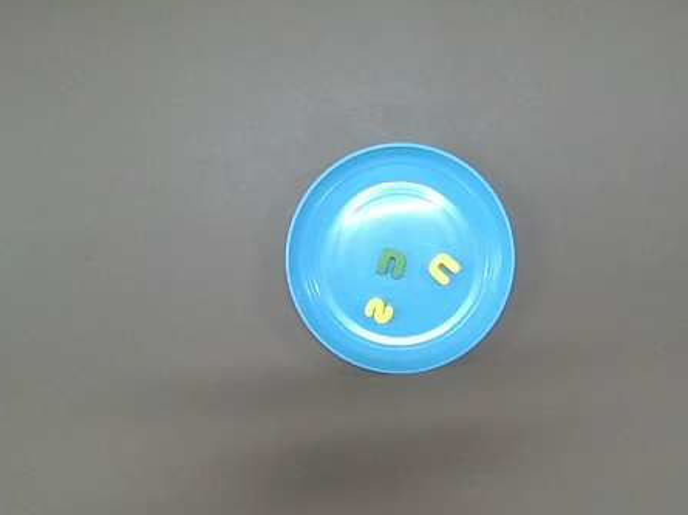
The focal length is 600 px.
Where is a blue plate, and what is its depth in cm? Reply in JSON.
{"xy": [398, 240], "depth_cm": 53.1}
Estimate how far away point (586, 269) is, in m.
0.55
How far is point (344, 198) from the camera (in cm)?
52.2
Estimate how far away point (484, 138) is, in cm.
52.3
